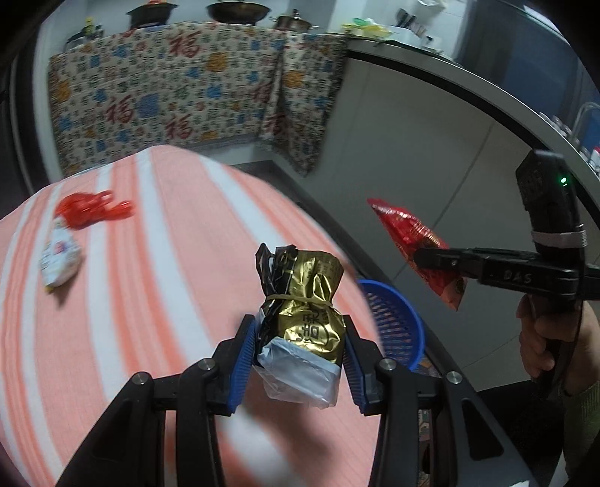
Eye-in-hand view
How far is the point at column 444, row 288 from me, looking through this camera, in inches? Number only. 6.1
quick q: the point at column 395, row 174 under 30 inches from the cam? yes
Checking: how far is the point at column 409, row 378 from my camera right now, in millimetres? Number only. 65
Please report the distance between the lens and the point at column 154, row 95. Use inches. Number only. 22.4
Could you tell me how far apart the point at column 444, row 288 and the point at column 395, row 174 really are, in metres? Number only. 0.573
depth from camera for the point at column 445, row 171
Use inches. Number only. 18.8
